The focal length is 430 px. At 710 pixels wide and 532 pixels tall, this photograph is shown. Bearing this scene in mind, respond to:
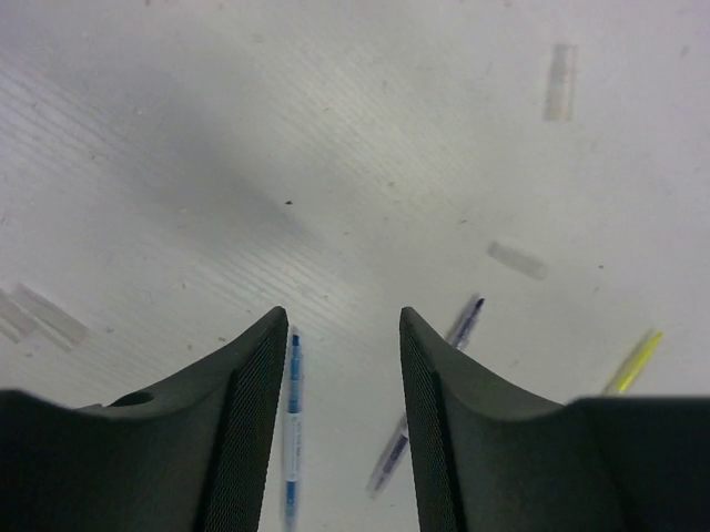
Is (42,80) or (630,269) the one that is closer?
(42,80)

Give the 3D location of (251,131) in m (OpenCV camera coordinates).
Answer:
(-0.047, -0.059, 0.183)

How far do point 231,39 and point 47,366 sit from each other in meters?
0.17

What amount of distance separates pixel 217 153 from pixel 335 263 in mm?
73

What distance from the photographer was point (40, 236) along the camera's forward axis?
0.587 feet

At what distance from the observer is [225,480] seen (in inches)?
3.35

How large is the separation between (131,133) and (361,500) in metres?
0.24

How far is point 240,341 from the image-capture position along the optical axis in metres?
0.12

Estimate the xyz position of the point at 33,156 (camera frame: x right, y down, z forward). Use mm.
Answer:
(-129, -44, 169)

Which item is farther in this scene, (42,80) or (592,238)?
(592,238)

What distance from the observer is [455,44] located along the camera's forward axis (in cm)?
18.9

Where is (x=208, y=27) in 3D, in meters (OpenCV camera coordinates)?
(-0.060, -0.094, 0.167)

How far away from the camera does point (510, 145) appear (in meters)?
0.21

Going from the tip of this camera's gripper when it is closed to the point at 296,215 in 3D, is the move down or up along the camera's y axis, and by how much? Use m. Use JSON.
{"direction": "up", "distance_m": 0.049}

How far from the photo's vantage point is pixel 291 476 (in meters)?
0.25

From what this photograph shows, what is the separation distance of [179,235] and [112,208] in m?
0.03

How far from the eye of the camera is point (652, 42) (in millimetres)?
209

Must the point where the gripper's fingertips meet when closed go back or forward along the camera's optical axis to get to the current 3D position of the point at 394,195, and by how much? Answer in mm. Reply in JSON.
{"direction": "forward", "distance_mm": 59}

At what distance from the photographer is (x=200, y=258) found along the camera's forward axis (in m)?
0.20

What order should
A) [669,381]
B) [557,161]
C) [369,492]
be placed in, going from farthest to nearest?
[669,381], [369,492], [557,161]

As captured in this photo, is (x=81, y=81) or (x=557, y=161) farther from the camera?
(x=557, y=161)

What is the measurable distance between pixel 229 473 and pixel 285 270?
12.8 cm

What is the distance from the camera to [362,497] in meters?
0.27

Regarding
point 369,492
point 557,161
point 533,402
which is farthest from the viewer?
point 369,492

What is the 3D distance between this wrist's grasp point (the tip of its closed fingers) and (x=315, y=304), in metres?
0.07

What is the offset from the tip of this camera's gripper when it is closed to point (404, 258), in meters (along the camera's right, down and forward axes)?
(0.030, -0.030, 0.072)

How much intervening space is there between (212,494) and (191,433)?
0.058 ft
